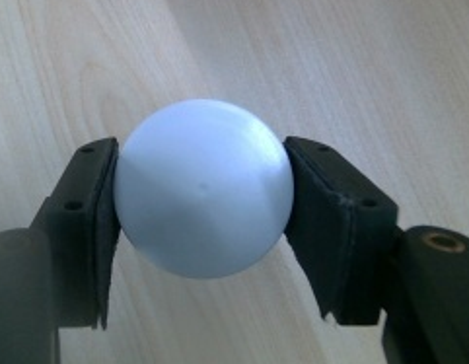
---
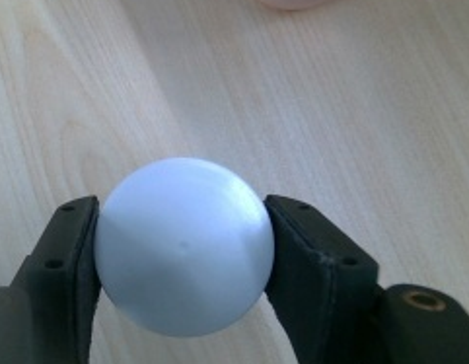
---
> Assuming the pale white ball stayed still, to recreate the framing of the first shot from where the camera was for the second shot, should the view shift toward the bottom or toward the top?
Toward the bottom
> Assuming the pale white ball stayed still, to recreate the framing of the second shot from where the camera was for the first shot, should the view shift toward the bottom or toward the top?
Toward the top
